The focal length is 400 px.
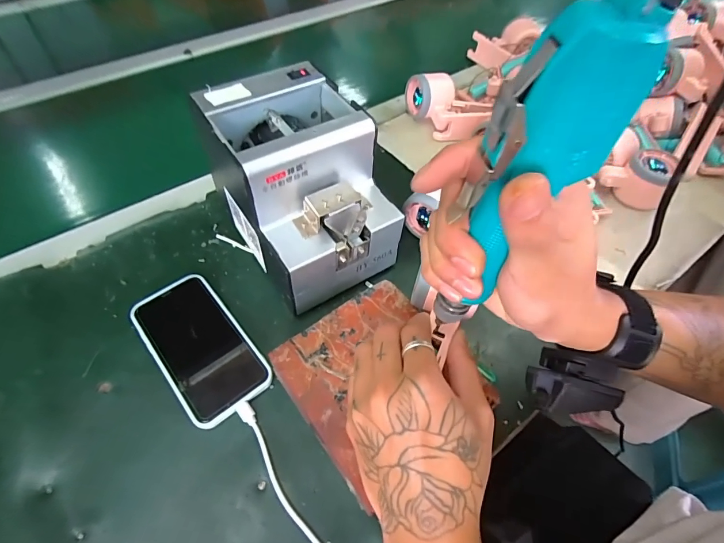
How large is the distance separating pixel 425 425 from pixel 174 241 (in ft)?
1.107

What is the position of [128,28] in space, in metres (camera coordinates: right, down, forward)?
(-0.558, -0.580, 0.948)

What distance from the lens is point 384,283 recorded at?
0.369 meters

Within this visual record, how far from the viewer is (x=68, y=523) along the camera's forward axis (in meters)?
0.285

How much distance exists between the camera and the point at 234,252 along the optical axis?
43.3 centimetres

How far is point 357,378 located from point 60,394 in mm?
262

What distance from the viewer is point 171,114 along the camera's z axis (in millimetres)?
767

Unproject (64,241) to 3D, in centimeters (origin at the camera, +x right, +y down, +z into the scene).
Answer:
(-32.0, -3.2, 42.7)

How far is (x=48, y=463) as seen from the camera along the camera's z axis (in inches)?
12.02

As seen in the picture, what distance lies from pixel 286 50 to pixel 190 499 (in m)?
0.787

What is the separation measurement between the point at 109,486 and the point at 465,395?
0.275 meters

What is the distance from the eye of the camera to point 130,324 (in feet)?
1.222

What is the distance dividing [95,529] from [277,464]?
13.1 centimetres

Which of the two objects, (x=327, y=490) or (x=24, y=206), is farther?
(x=24, y=206)

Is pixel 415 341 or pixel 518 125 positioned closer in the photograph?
pixel 518 125

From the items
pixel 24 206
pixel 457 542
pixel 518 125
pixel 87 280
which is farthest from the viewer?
pixel 24 206

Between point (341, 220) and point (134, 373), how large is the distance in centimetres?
22.5

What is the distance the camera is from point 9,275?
15.19 inches

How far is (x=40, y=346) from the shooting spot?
0.353 m

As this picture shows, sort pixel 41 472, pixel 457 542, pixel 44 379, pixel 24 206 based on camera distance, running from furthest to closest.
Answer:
pixel 24 206 > pixel 44 379 > pixel 41 472 > pixel 457 542

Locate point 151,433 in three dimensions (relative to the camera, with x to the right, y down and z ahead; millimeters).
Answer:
(-171, 132, 323)

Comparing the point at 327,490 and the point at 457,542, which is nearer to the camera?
the point at 457,542

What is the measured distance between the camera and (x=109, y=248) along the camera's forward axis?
1.375 feet
